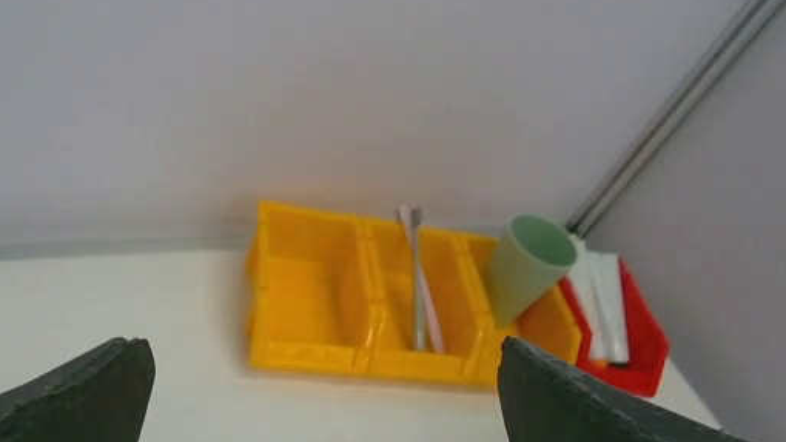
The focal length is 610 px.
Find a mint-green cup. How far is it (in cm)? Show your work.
Pixel: (532, 257)
Endpoints: (496, 244), (544, 292)
Size in the image = sqrt((544 - 496)^2 + (292 - 244)^2) = 68 px
Real size: about 7.6 cm
Depth = focal length * real size / size in the image = 610 * 7.6 / 68 = 68.2 cm
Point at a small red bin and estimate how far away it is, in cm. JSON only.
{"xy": [638, 378], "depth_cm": 70.0}
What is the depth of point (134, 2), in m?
0.484
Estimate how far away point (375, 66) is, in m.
0.610
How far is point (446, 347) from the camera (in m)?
0.675
